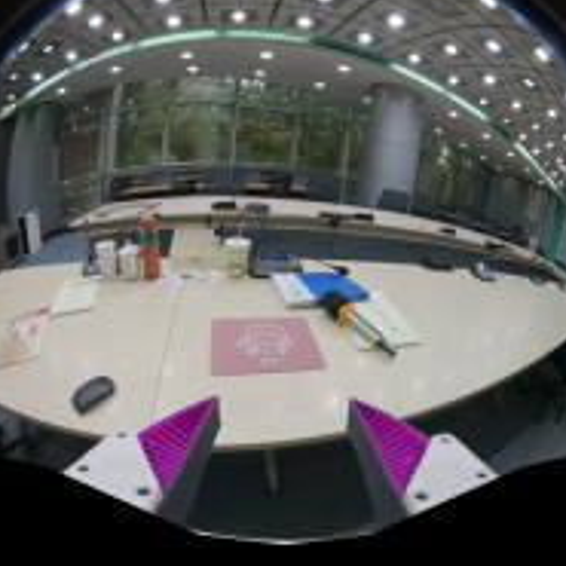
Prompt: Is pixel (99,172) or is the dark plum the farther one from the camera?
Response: I don't see a dark plum.

Prompt: Give the pixel coordinates of a mouse.
Response: (93,393)

Prompt: How far is the pink mat from where the picture was taken? Measure in m.
Response: Roughly 0.637 meters from the viewpoint.

